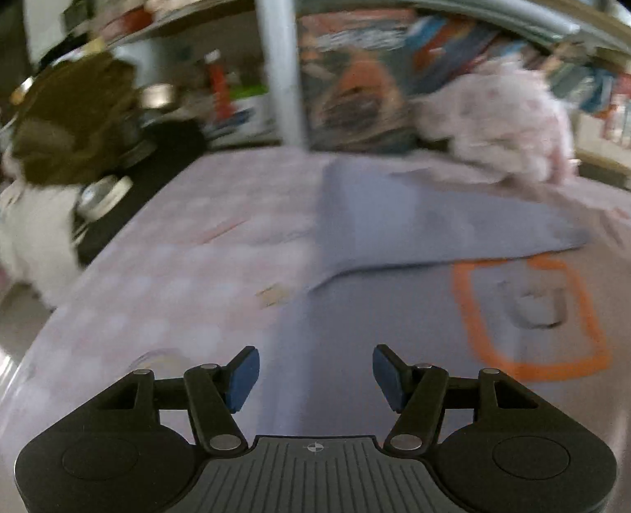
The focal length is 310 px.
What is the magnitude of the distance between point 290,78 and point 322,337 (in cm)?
41.0

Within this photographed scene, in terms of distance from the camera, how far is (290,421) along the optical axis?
0.544 ft

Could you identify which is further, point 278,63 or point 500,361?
point 278,63

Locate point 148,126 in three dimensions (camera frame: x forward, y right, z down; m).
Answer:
(0.526, -0.338, -0.271)

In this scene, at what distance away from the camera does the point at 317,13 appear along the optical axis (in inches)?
14.57

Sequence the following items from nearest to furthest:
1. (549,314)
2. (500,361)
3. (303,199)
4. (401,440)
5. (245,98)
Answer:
(401,440) < (500,361) < (549,314) < (303,199) < (245,98)

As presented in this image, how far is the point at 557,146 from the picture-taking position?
326 millimetres

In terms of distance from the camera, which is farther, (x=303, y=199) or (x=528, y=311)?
(x=303, y=199)

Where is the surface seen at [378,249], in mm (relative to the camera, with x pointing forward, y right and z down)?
(268, 55, -7)

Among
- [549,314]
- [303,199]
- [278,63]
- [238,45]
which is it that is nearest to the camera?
[549,314]

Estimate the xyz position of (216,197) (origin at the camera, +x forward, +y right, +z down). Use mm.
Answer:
(397, -133, -81)

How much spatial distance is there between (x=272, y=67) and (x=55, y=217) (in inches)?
16.08

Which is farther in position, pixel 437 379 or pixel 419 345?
pixel 419 345

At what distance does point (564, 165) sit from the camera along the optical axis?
0.33 metres

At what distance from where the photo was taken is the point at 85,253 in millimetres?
339

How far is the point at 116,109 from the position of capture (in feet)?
1.31

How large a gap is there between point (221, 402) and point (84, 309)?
0.29 meters

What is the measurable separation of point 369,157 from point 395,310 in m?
0.29

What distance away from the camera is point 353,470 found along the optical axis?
4.9cm

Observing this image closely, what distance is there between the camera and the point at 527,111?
0.32m

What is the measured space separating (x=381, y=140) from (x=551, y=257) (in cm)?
28.6

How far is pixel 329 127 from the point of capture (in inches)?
17.67

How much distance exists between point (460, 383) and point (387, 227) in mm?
221
